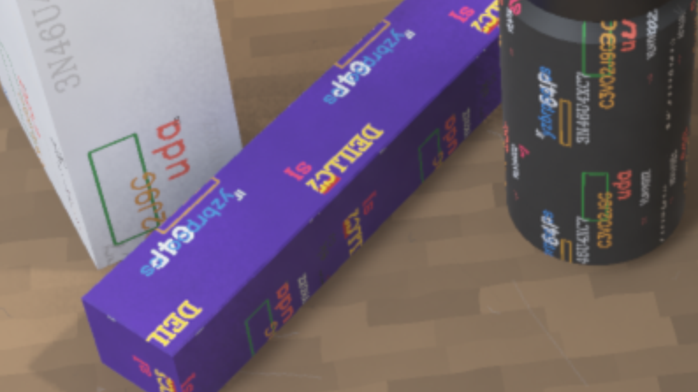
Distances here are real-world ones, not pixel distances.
dist the spot at (616,171) to the spot at (132,377) = 182 mm
the jar at (596,64) distance to camera = 578 mm
Euclidean distance the jar at (596,64) to the spot at (30,174) = 248 mm
the spot at (150,173) observed depth = 660 mm
the spot at (88,74) depth estimate = 615 mm
the spot at (612,187) vs the spot at (30,174) nearer camera = the spot at (612,187)
